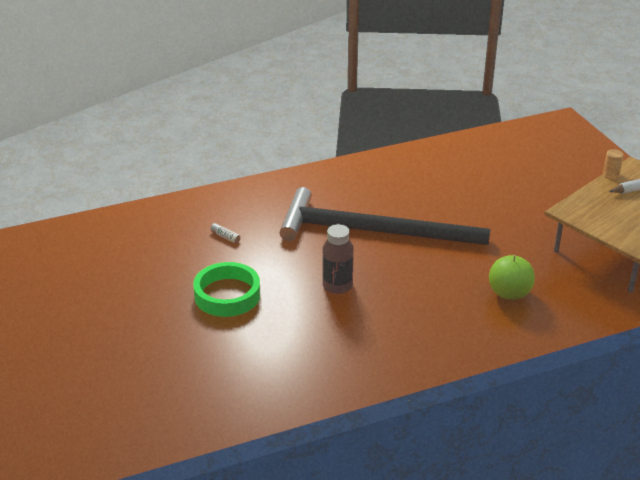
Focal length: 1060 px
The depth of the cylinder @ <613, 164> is 1.59 m.
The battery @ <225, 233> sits 1.60 m from the camera.
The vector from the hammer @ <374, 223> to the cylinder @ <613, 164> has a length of 0.37 m.
